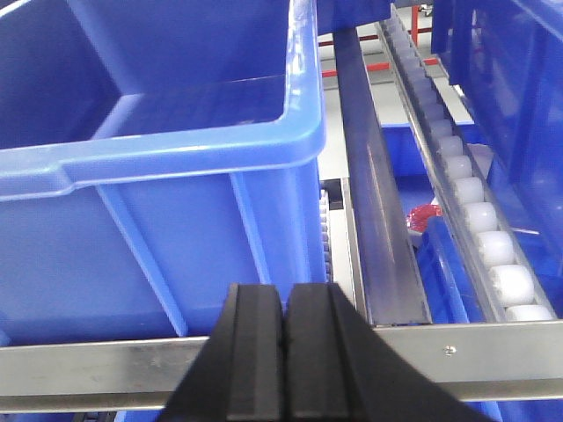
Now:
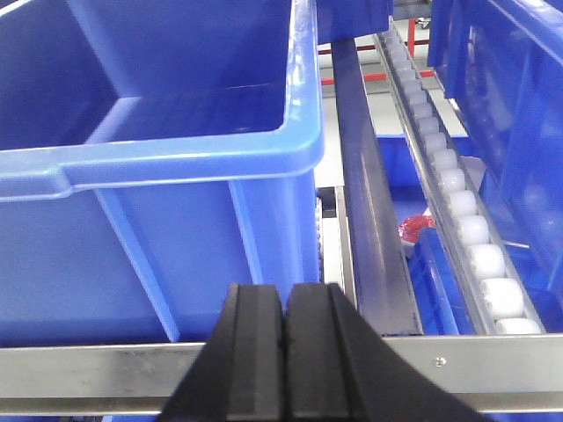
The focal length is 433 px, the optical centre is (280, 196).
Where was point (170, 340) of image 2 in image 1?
[178, 335]
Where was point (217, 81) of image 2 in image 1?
[219, 75]
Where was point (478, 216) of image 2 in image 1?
[486, 203]
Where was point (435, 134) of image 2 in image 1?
[440, 121]
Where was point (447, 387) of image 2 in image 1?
[456, 376]
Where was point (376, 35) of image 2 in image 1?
[378, 24]
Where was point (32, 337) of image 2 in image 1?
[42, 335]
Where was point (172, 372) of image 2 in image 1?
[181, 366]
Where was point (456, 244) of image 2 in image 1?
[464, 232]
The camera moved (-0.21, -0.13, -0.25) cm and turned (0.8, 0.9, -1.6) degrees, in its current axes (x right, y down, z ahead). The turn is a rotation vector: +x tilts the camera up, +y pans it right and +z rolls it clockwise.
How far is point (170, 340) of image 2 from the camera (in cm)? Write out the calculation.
In image 1: (178, 335)
Lens distortion: small
Corrected for the turn = (178, 335) rotated by (-0.8, -0.9, 1.6) degrees = (166, 339)
Disparity in x = 166 - 170 = -4 px, too small to triangulate
Estimated depth ≈ 30.6 cm
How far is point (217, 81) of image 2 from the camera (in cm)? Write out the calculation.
In image 1: (219, 75)
Lens distortion: small
Corrected for the turn = (219, 75) rotated by (-0.8, -0.9, 1.6) degrees = (216, 79)
Disparity in y = 79 - 81 = -2 px, too small to triangulate
Estimated depth ≈ 64.5 cm
